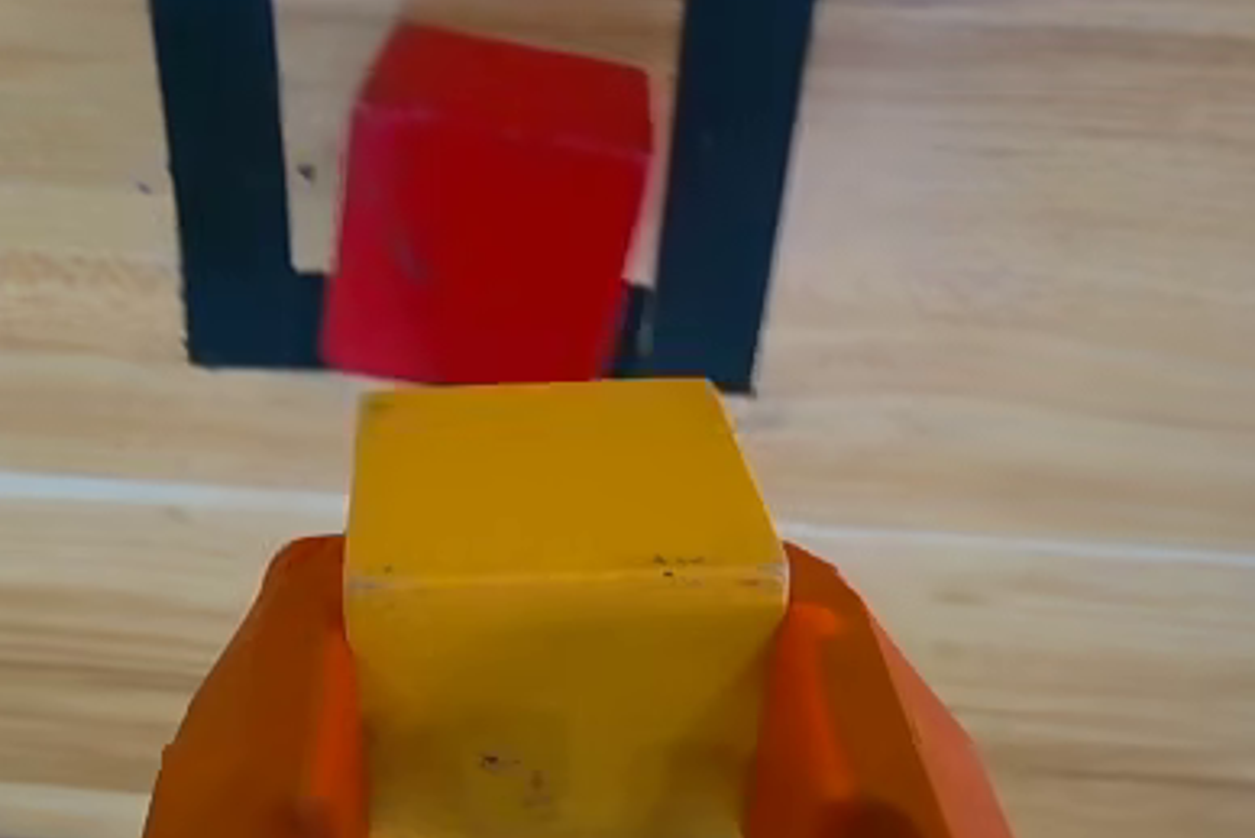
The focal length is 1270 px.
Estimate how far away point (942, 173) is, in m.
0.200
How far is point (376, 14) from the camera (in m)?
0.193
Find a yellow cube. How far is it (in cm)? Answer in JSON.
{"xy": [567, 564], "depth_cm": 12.0}
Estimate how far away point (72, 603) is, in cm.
26.9
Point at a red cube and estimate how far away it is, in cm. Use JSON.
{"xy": [493, 153], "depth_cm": 16.0}
